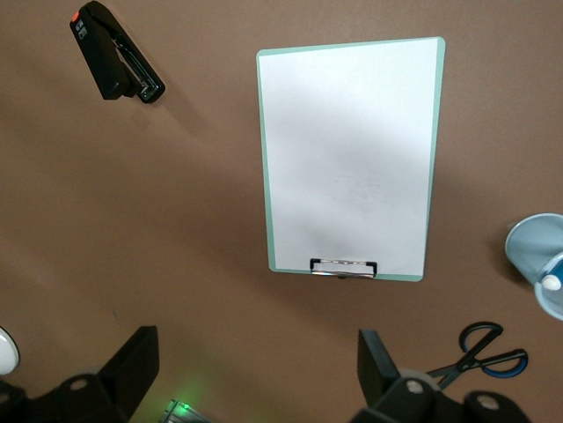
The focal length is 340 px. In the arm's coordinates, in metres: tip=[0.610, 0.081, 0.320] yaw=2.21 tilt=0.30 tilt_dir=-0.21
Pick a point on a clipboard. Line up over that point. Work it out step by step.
Clipboard: pixel (348, 110)
Spot straight below the gripper: (326, 185)
Offset right in the image ≈ 0.027 m
Offset up in the image ≈ 0.098 m
Image right, in the arm's axes = (cos(yaw), sin(yaw)) = (cos(2.21), sin(2.21)) = (-0.597, 0.803)
Image up, in the arm's axes = (-sin(yaw), cos(yaw)) = (-0.803, -0.597)
Move = offset right × image right + offset up × image up = 0.027 × (-0.597, 0.803) + 0.098 × (-0.803, -0.597) = (-0.095, -0.037) m
New position = tip + move = (0.610, 0.081) + (-0.095, -0.037) = (0.515, 0.044) m
Distance to move = √((-0.095)² + (-0.037)²) = 0.102 m
Lined up to begin with (within 0.02 m)? 0.102 ≥ 0.02, so no
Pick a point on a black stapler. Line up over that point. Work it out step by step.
Black stapler: pixel (100, 35)
Spot straight below the gripper: (326, 185)
Offset right in the image ≈ -0.274 m
Offset up in the image ≈ 0.190 m
Image right, in the arm's axes = (cos(yaw), sin(yaw)) = (cos(2.21), sin(2.21)) = (-0.597, 0.803)
Image up, in the arm's axes = (-sin(yaw), cos(yaw)) = (-0.803, -0.597)
Move = offset right × image right + offset up × image up = -0.274 × (-0.597, 0.803) + 0.190 × (-0.803, -0.597) = (0.011, -0.333) m
New position = tip + move = (0.610, 0.081) + (0.011, -0.333) = (0.621, -0.252) m
Distance to move = √(0.011² + (-0.333)²) = 0.333 m
Lined up to begin with (within 0.02 m)? 0.333 ≥ 0.02, so no
